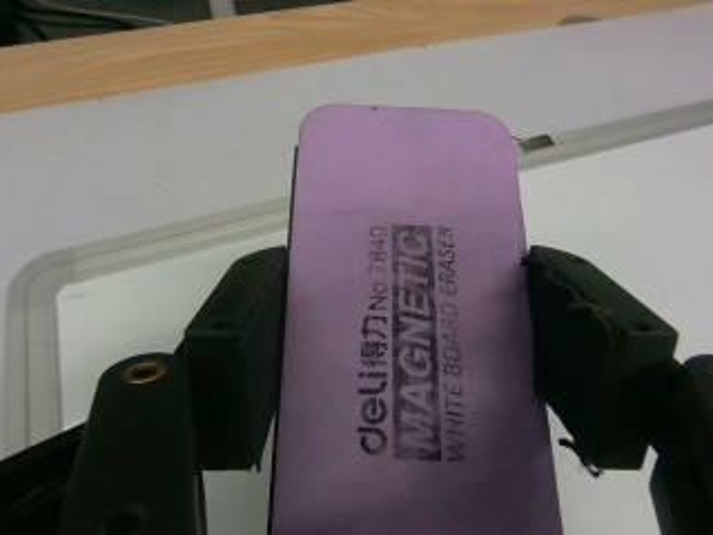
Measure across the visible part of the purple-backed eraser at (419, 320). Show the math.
True size ≈ 4.2 cm
Endpoints: (288, 320), (529, 320)
Apparent size = 529 - 288 = 241 px
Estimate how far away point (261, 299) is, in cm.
7.5
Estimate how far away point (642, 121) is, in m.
0.268
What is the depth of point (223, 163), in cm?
24.7
